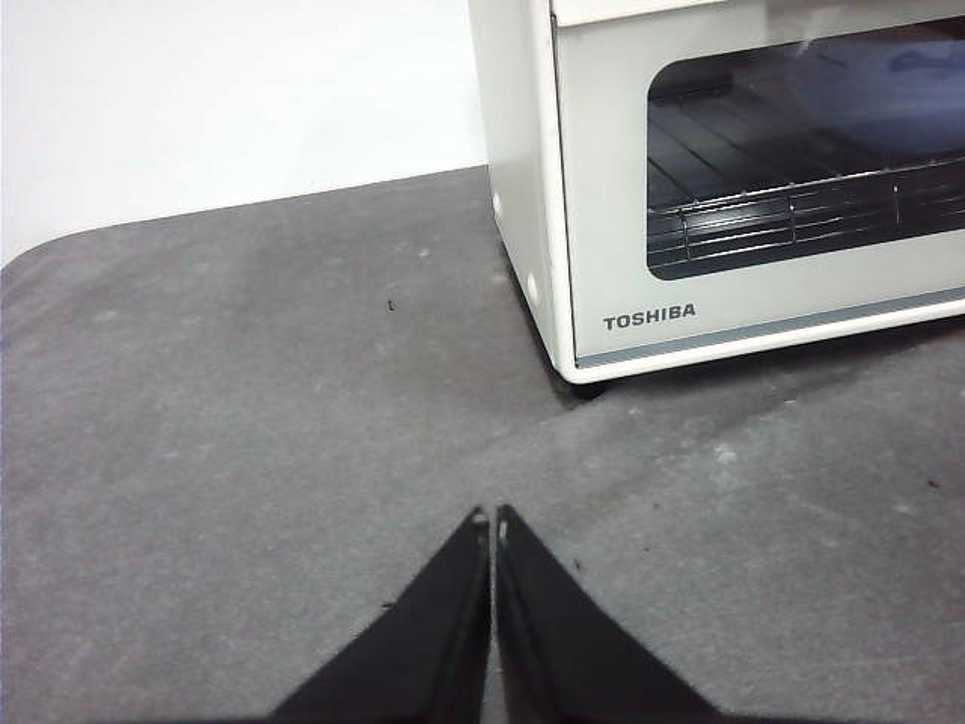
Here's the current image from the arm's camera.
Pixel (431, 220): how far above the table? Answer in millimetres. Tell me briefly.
It's 0 millimetres up.

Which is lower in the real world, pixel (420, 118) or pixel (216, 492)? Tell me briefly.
Pixel (216, 492) is lower.

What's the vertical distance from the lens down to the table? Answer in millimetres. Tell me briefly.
It's 212 millimetres up.

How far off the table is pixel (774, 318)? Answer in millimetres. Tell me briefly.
Its height is 37 millimetres.

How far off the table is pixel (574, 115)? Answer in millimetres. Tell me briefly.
It's 145 millimetres up.

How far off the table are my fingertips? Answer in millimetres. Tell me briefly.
The tips are 120 millimetres up.

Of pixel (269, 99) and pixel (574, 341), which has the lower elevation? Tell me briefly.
It's pixel (574, 341).

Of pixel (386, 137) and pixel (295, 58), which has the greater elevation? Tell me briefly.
Pixel (295, 58) is higher.

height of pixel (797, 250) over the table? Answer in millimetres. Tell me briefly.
It's 70 millimetres up.

